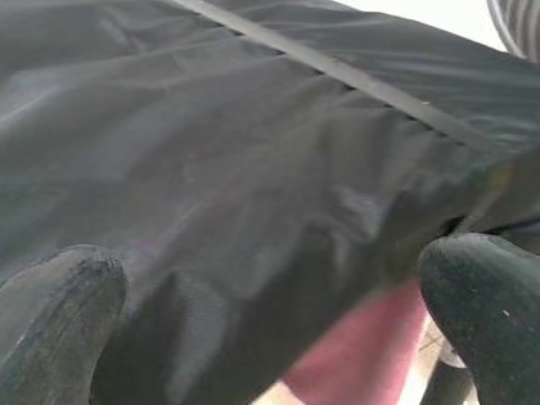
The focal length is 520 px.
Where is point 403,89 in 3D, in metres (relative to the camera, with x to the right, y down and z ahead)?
(0.059, -0.051, 0.239)

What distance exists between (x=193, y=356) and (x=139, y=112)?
0.320 feet

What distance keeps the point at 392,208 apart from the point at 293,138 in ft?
0.148

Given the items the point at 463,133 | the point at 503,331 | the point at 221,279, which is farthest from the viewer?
the point at 463,133

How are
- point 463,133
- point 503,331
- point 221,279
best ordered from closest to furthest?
point 503,331, point 221,279, point 463,133

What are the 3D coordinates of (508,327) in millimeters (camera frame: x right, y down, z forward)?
(35, 18, 79)

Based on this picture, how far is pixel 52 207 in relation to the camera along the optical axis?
150 mm

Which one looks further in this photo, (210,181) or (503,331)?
(210,181)

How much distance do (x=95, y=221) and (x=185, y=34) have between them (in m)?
0.145

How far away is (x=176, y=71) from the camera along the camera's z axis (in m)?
0.226

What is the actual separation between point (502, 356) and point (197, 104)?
0.149 meters

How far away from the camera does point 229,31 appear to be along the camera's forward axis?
0.893ft

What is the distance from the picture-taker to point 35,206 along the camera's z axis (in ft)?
0.489

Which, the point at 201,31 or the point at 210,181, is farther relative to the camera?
the point at 201,31

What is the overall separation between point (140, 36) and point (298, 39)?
8.1 centimetres

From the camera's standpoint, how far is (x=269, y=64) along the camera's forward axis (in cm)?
23.5

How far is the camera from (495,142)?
0.666 ft

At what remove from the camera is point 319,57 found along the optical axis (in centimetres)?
25.5

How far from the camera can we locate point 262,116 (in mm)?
203

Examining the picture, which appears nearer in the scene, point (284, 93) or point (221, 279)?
point (221, 279)

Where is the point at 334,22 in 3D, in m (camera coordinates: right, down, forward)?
(0.036, -0.101, 0.297)

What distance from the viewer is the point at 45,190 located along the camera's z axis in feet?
0.505

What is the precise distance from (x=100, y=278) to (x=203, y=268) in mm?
63
